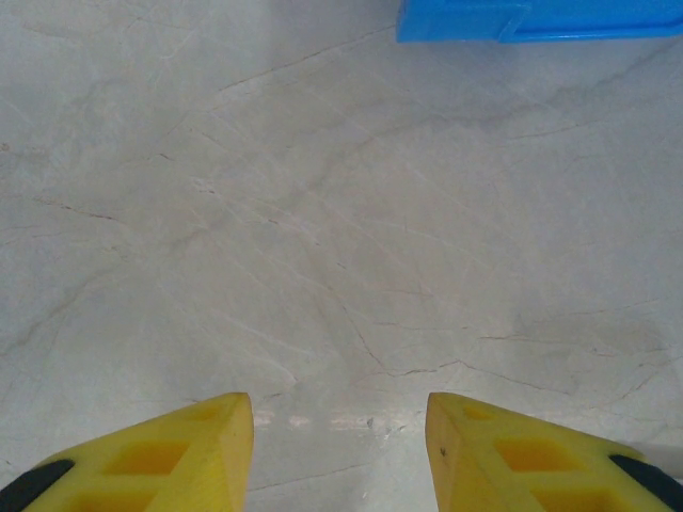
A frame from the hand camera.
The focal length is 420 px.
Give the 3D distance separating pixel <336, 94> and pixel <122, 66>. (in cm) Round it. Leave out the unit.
10
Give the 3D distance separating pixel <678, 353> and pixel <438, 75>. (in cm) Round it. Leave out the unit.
18
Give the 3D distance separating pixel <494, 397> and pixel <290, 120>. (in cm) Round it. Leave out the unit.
17
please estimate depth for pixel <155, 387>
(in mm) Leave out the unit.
214
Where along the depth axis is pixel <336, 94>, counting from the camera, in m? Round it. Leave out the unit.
0.19
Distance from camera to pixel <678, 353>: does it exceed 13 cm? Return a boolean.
True
